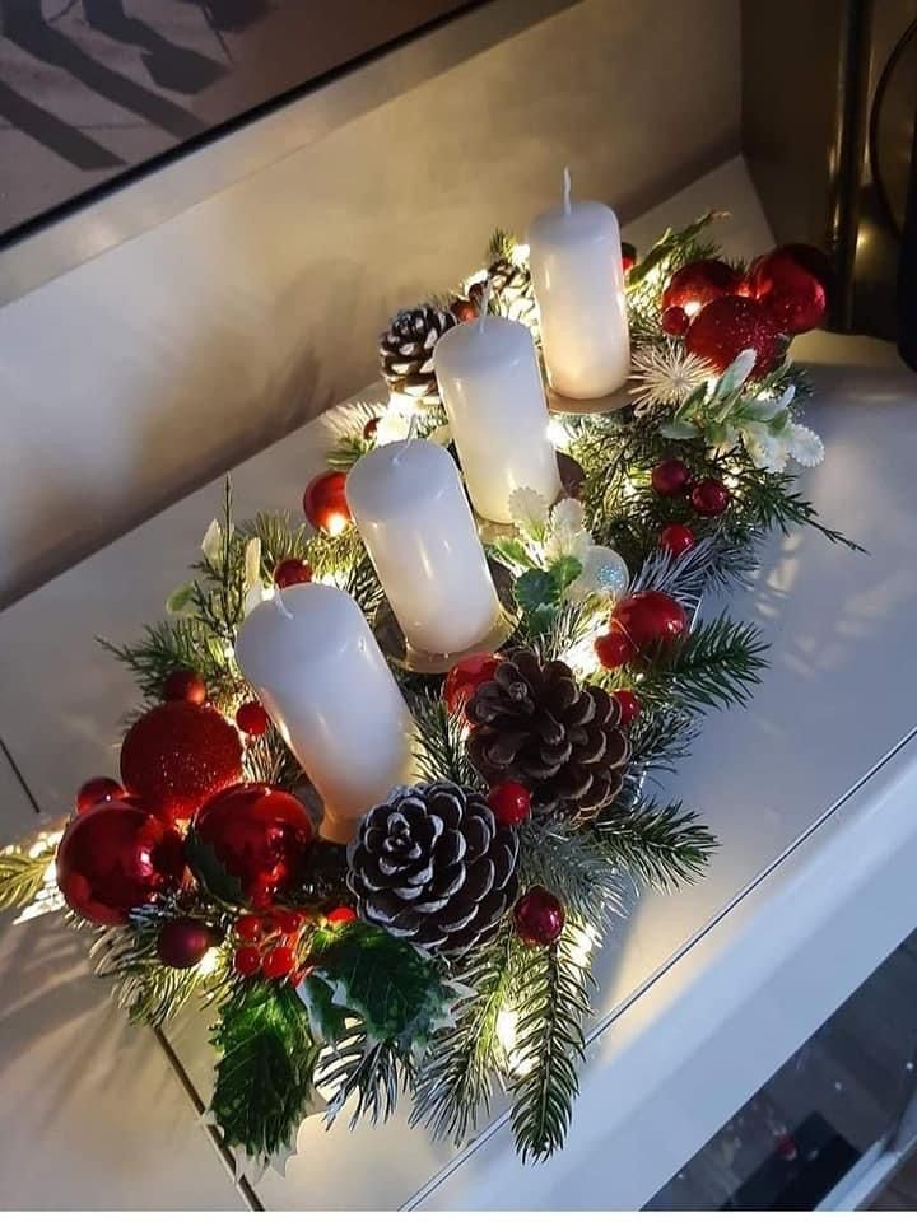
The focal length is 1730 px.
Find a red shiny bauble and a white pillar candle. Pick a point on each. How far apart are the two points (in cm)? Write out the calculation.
Red shiny bauble: pixel (117, 861), depth ≈ 67.4 cm
White pillar candle: pixel (330, 699), depth ≈ 66.9 cm
Difference in the image plane ≈ 10.5 cm
Depth difference = 67.4 − 66.9 = 0.5 cm
Distance = √(difference in the image plane² + depth difference²) = √(10.5² + 0.5²) = 10.5 cm
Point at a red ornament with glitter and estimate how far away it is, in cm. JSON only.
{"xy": [180, 758], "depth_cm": 71.4}
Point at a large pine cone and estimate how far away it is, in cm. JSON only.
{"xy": [433, 867], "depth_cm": 63.6}
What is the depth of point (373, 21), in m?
0.795
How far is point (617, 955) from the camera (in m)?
0.693
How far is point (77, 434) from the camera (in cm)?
91.6
